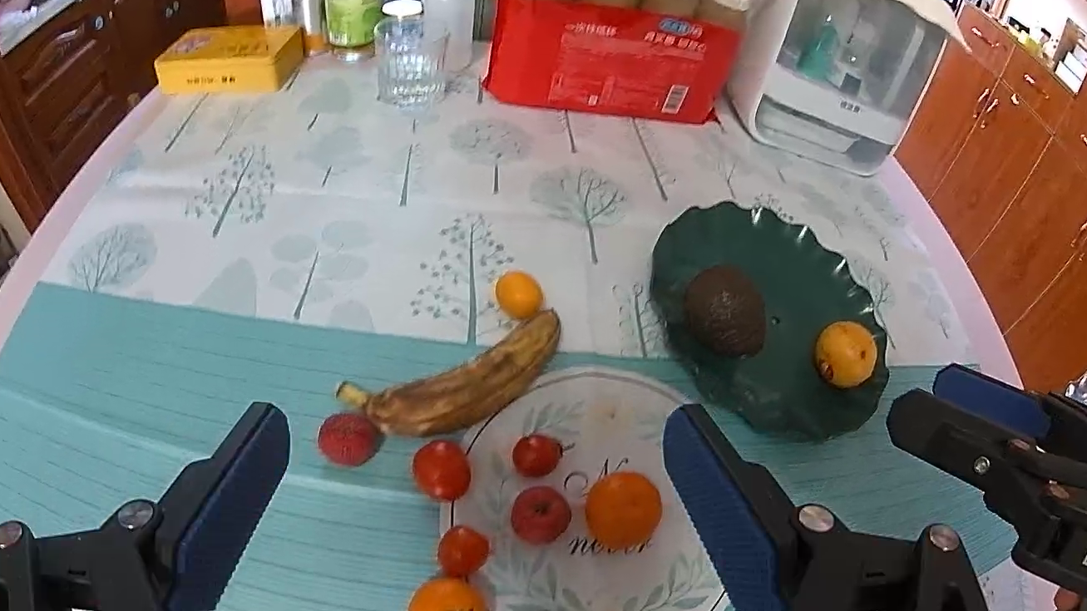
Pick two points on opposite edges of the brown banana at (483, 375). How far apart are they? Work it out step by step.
Real size ≈ 12.7 cm
Endpoints: (368, 418), (554, 350)
Size in the image = sqrt((554 - 368)^2 + (418 - 350)^2) = 198 px
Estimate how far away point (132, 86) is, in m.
1.363
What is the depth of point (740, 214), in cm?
43.6
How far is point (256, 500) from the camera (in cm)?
9.2
